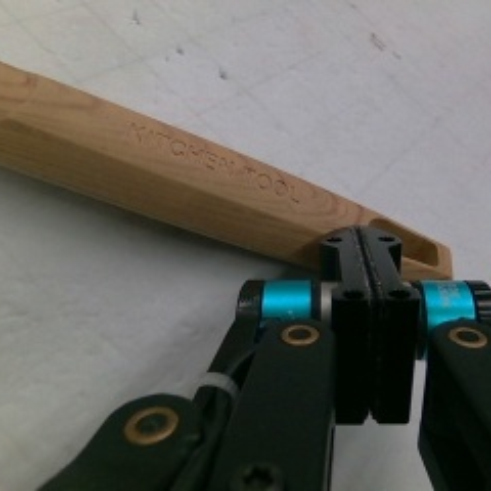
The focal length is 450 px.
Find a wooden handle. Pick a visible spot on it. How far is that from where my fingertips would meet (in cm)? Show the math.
Where the fingertips would meet: pixel (351, 274), depth: about 11.4 cm
Wooden handle: pixel (64, 138), depth: about 8.8 cm
Ahead = object depth - fingertip depth = 8.8 - 11.4 = -2.6 cm
Right of the fingertips: about -5.9 cm
Down from the fingertips: about -2.9 cm
Distance = sqrt(ahead^2 + right^2 + down^2) = sqrt((-2.6)^2 + (-5.9)^2 + (-2.9)^2) = 7.1 cm
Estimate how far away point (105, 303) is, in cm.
9.4
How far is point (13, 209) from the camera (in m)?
0.10
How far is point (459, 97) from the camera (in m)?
0.18
